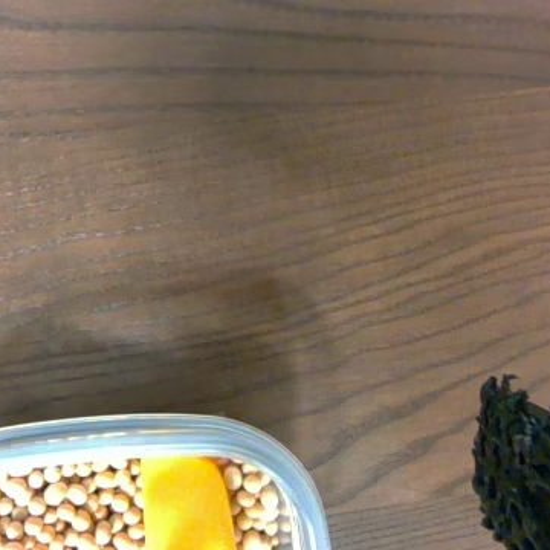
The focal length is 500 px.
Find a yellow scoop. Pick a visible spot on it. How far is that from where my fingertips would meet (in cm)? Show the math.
Where the fingertips would meet: at (212, 454), depth ≈ 9.5 cm
Yellow scoop: at (185, 497), depth ≈ 17.1 cm
Ahead = object depth - fingertip depth = 17.1 - 9.5 = 7.6 cm
Right of the fingertips ≈ -1.0 cm
Down from the fingertips ≈ 4.3 cm
Distance = √(ahead² + right² + down²) = √(7.6² + (-1.0)² + 4.3²) = 8.8 cm
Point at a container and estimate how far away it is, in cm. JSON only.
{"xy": [129, 436], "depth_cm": 16.2}
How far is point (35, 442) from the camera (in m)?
0.160
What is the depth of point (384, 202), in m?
0.241
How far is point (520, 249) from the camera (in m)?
0.246
